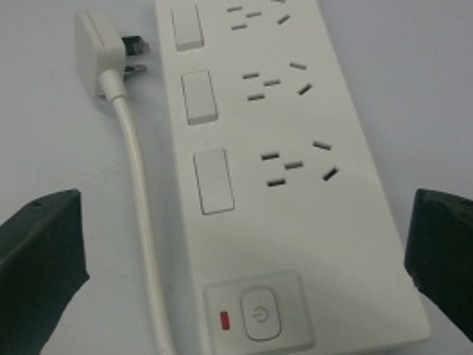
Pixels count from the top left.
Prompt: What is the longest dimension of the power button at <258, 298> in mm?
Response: 18

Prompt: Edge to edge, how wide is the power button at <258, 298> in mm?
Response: 12

